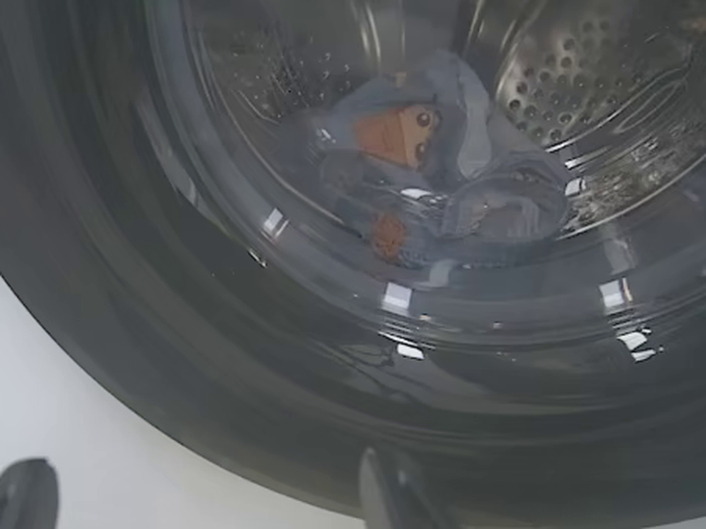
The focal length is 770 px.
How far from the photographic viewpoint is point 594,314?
1.198 feet

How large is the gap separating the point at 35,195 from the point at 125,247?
0.042 m

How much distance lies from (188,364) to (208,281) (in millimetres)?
38

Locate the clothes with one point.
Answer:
[435, 169]

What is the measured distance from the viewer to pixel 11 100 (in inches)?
10.95

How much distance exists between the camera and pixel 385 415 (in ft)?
1.136

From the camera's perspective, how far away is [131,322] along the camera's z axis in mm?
319

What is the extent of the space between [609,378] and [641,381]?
0.041 feet

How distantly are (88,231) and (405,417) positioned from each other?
0.161 m

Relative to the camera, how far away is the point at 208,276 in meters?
0.327

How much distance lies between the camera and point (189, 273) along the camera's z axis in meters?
0.323

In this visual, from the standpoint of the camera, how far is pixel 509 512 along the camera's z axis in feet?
1.156

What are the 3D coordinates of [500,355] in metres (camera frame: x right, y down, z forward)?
(0.066, 0.042, 0.358)

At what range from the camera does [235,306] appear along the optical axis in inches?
13.06

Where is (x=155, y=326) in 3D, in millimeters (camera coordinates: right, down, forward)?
(-85, 27, 321)
